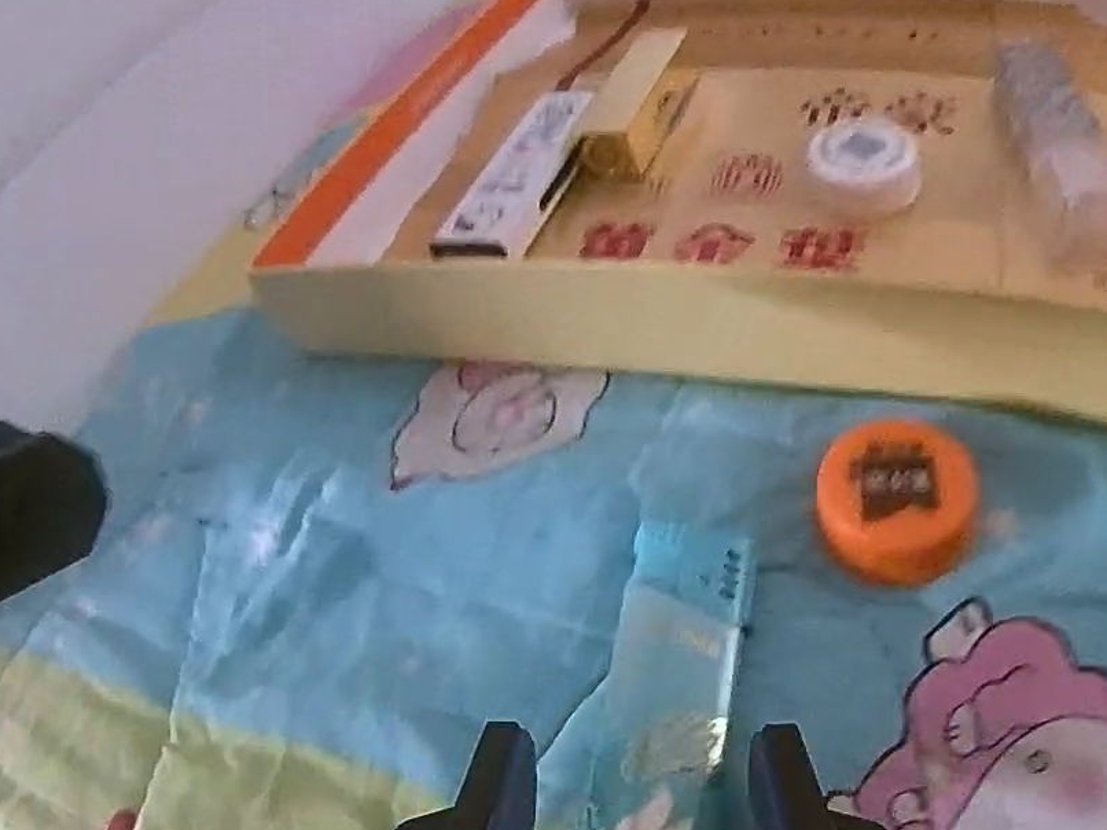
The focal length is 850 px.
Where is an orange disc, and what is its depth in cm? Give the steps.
Pixel: (896, 483)
Edge pixels: (816, 502), (977, 502)
Apparent size = 977 − 816 = 161 px
Physical size ≈ 2.9 cm
Distance from the camera = focal length × physical size ÷ apparent size = 850 × 2.9 ÷ 161 = 15.3 cm
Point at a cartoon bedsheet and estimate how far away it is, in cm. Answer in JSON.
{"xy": [201, 712], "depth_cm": 16.4}
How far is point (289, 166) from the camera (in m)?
0.308
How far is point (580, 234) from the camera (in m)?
0.224
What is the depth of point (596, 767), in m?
0.133
